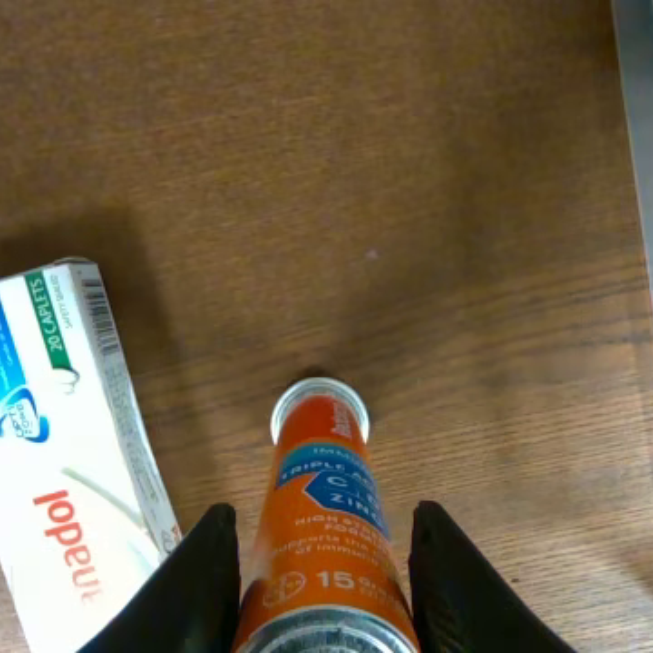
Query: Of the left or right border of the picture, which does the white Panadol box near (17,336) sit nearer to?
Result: Left
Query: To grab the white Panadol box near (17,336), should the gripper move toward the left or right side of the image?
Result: Left
